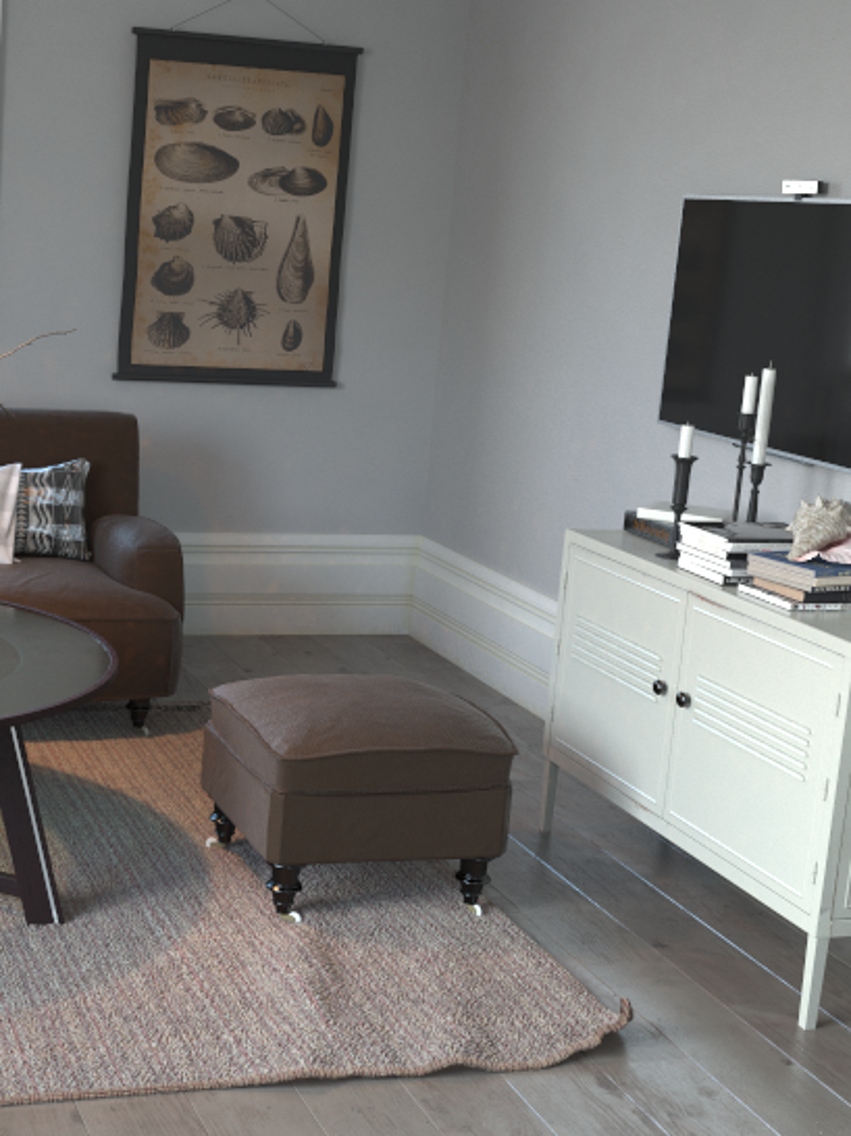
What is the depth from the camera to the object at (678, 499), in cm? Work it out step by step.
Edges: (691, 425), (665, 557)
Actual size across the line of sight ≈ 30.1 cm
Size in pixels = √((691 − 665)² + (557 − 425)²) = 135 px
Focal length ≈ 1850 px
Depth = focal length × actual size / size in pixels = 1850 × 30.1 / 135 = 412.5 cm
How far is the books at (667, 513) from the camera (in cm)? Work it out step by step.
Edges: (626, 513), (732, 513)
Actual size across the line of sight ≈ 25.0 cm
Size in pixels = 732 − 626 = 106 px
Depth = focal length × actual size / size in pixels = 1850 × 25.0 / 106 = 436.3 cm
